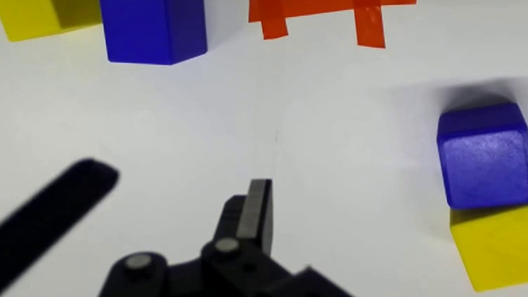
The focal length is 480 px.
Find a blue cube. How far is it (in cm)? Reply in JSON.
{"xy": [153, 15], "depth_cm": 30.8}
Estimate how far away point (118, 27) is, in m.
0.32
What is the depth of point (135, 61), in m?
0.32
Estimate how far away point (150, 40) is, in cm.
31.4
